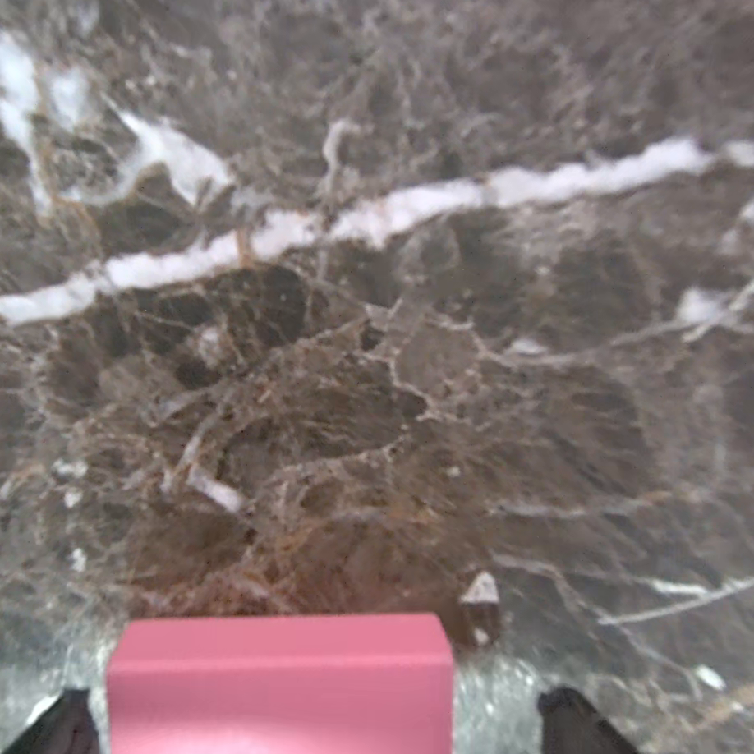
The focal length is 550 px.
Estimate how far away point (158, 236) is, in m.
0.098
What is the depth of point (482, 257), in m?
0.099
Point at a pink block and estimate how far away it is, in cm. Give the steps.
Position in the image: (264, 716)
Opposite edges: (109, 720), (451, 713)
Span in pixels = sqrt((451 - 109)^2 + (720 - 713)^2) = 342 px
Real span: about 5.9 cm
Depth = focal length * real span / span in pixels = 550 * 5.9 / 342 = 9.5 cm
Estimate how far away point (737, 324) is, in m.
0.102
